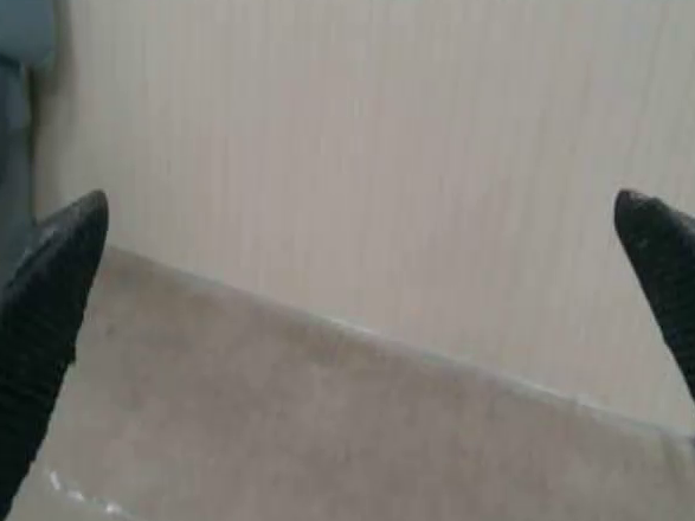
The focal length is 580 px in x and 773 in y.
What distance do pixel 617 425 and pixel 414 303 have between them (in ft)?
1.098

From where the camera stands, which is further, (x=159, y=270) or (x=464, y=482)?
(x=159, y=270)

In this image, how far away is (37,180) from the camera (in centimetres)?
112.3

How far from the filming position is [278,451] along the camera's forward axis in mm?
781

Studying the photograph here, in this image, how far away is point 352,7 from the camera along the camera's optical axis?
822 millimetres

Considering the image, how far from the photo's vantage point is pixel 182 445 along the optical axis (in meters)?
0.761

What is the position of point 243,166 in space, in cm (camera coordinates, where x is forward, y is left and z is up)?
(96.9, 17.9, 12.1)

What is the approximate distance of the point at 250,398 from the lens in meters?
0.851

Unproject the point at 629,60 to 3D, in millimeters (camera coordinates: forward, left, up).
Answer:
(743, -356, 191)

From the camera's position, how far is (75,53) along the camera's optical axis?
99.4 cm

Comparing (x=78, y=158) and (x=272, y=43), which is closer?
(x=272, y=43)

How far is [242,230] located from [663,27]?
0.669m

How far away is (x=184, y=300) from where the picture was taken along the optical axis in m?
1.011

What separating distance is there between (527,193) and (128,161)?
0.693m

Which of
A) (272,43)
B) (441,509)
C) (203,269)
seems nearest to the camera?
(441,509)

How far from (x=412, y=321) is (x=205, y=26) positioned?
1.619ft

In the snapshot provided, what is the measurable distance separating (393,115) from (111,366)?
50.7cm

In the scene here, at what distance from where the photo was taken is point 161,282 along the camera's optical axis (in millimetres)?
1036

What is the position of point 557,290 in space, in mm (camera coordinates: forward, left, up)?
(879, -306, -32)

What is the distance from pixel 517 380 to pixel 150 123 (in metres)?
0.698

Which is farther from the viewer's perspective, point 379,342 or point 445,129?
point 379,342

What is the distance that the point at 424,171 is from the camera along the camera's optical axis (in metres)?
0.876

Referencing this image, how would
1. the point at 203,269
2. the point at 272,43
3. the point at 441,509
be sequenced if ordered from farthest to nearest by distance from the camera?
the point at 203,269, the point at 272,43, the point at 441,509
